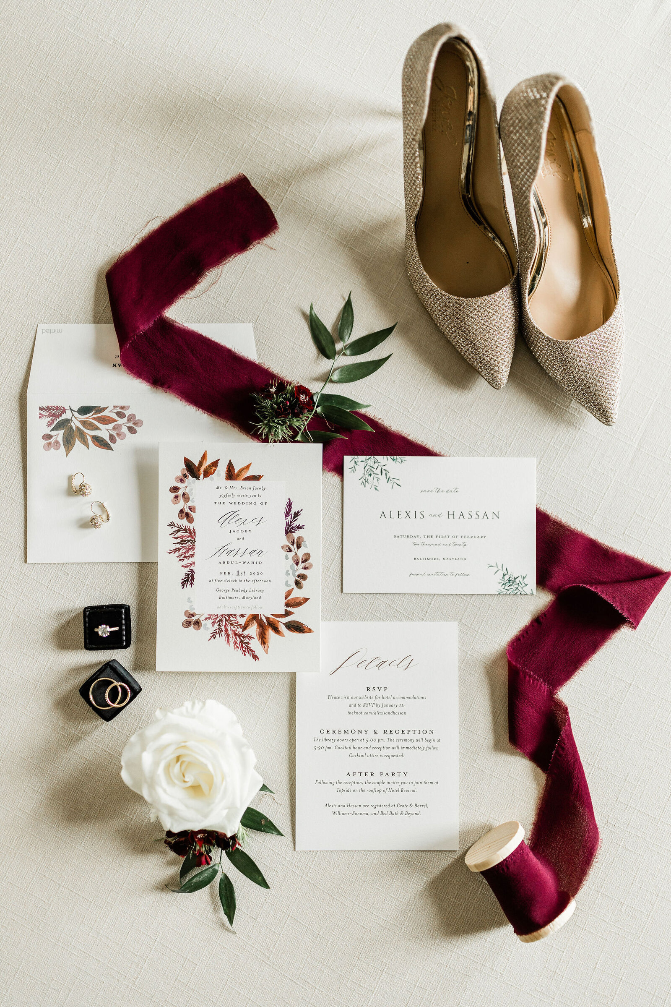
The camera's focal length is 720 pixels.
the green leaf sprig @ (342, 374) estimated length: 0.09 metres
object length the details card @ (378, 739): 0.13 metres
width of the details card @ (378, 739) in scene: 0.09 metres
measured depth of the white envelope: 0.41 metres
